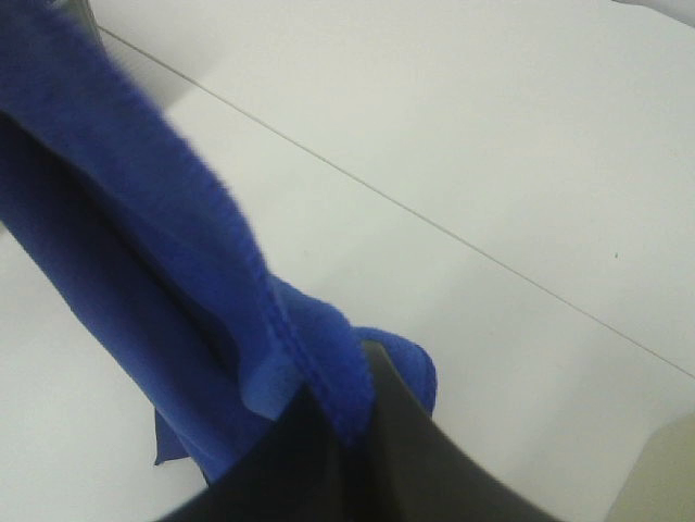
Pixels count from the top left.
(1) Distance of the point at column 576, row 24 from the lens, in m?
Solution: Estimated at 0.838 meters.
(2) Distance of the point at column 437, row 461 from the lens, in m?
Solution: Estimated at 0.073 meters.
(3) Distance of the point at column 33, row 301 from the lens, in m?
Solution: Estimated at 0.574 meters.
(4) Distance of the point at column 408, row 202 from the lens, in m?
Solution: Estimated at 0.668 meters.
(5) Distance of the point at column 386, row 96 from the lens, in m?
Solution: Estimated at 0.741 meters.
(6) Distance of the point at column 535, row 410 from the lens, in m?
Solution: Estimated at 0.569 meters.
